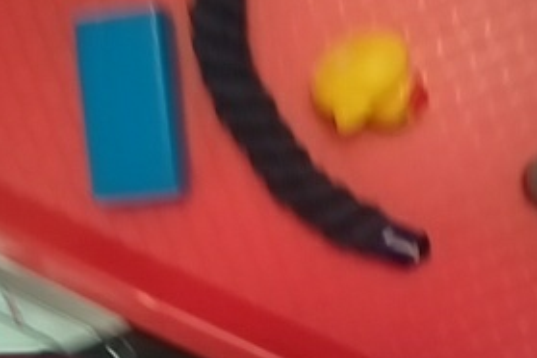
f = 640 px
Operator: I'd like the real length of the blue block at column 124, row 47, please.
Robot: About 6.3 centimeters.
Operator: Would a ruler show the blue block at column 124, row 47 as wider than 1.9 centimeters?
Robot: yep
